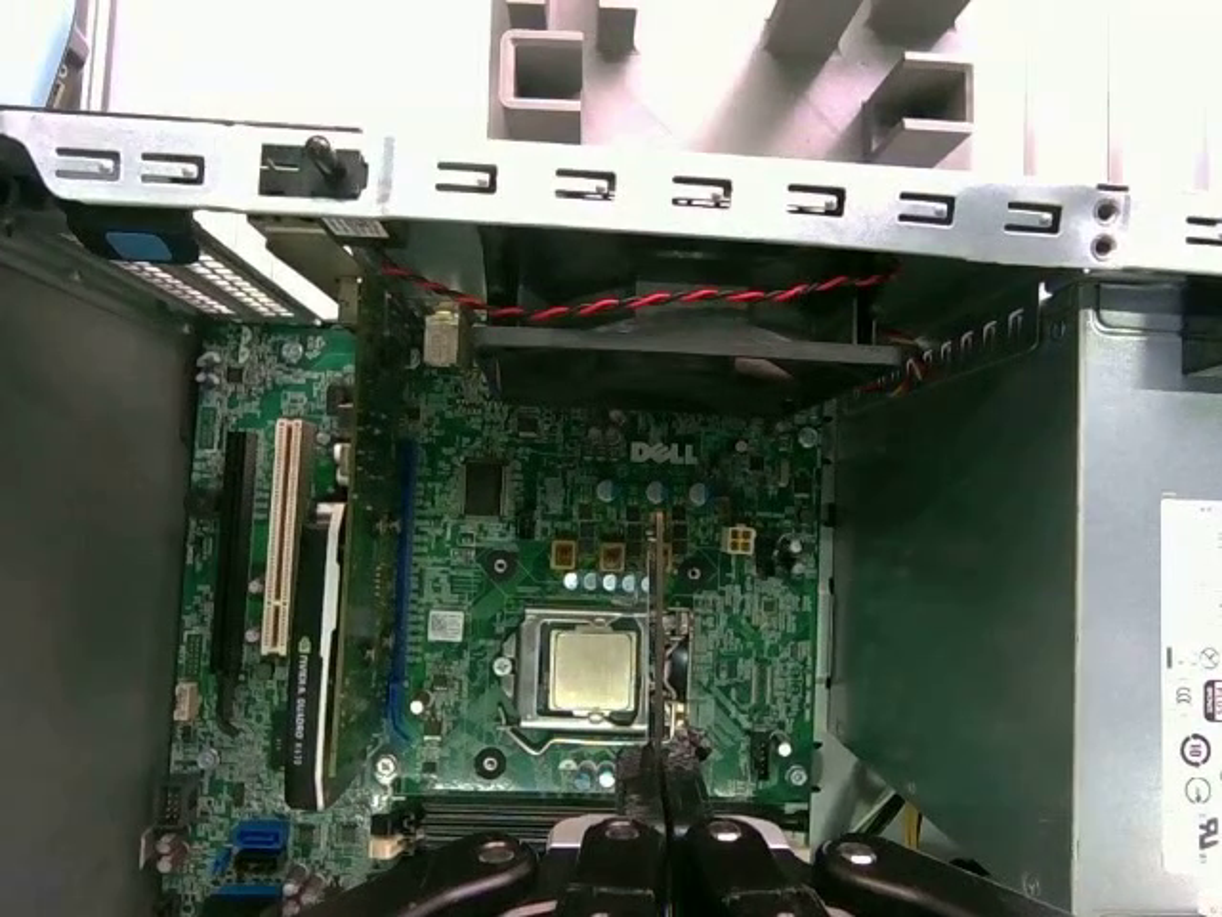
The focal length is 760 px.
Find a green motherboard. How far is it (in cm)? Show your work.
Position in the image: (489, 663)
Edge pixels: (184, 603), (816, 614)
Span in pixels = sqrt((816 - 184)**2 + (614 - 603)**2) = 632 px
Actual span ~ 24.2 cm
Depth = focal length * actual span / span in pixels = 760 * 24.2 / 632 = 29.1 cm
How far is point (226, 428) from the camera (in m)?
0.289
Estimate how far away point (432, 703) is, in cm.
28.8
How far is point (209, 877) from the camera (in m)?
0.274
